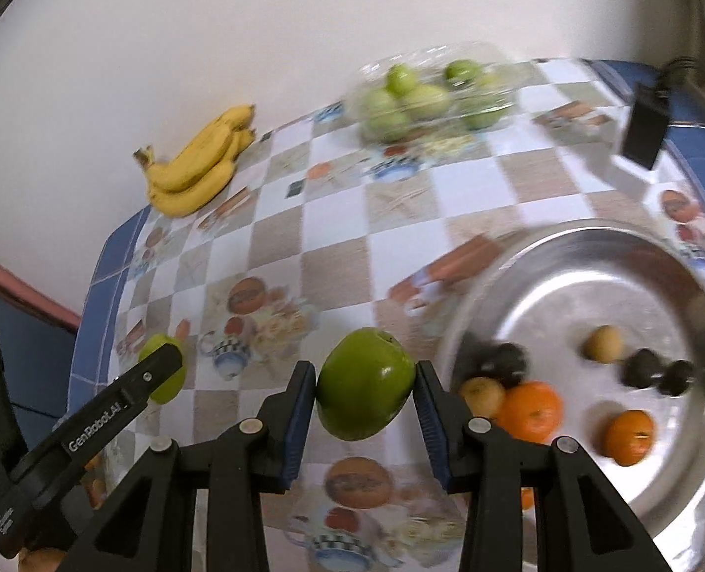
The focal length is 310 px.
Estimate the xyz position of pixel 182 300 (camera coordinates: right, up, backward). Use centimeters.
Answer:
(-21.2, -1.7, -33.7)

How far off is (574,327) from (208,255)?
383 mm

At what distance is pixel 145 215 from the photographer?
1.687 ft

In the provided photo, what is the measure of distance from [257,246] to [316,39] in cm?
29.2

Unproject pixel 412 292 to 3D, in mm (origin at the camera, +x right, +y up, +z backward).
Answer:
(45, -5, -227)

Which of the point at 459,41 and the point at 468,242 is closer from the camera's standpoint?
the point at 468,242

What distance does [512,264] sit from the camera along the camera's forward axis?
0.573 ft

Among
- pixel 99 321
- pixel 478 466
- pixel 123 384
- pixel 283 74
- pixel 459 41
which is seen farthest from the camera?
pixel 99 321

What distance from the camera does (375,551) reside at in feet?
0.501

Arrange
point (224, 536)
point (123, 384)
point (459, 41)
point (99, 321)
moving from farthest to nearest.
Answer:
point (99, 321) → point (459, 41) → point (123, 384) → point (224, 536)

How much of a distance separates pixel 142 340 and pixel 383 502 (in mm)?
369

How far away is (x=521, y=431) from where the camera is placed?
0.438 feet

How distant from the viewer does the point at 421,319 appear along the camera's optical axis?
0.710ft

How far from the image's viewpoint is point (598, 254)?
0.164 m

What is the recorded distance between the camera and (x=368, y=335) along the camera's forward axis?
0.117 metres

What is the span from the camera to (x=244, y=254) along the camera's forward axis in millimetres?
320

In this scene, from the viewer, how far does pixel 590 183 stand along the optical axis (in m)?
0.200

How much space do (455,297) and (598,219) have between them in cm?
12.4

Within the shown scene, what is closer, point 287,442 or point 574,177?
point 287,442

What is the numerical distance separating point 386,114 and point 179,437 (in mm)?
399

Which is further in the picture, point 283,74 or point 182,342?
point 283,74

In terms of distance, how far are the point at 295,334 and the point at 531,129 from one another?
12.17 inches

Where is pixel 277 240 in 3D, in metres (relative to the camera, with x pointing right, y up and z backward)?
(-0.078, 0.047, -0.306)
